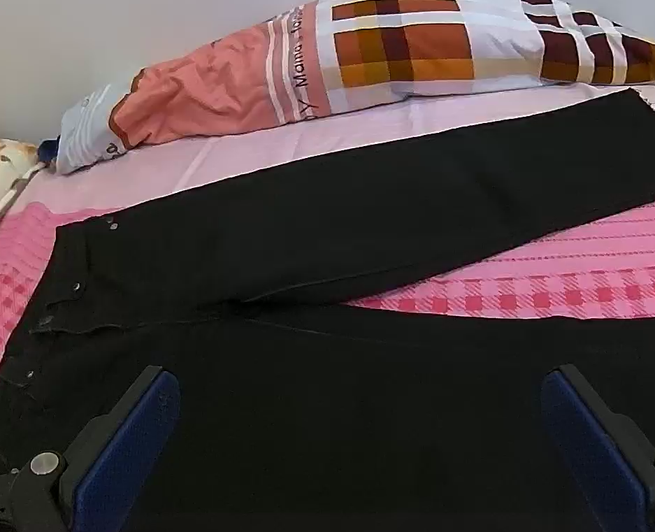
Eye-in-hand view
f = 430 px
which is nearer, the point at (298, 82) or the point at (427, 501)
point at (427, 501)
which is nearer, the point at (347, 471) or the point at (49, 53)
point at (347, 471)
which is nearer, the point at (191, 135) or the point at (293, 179)
point at (293, 179)
What's the depth of the point at (154, 109) in this frame (mm)? Leave out the unit.
605
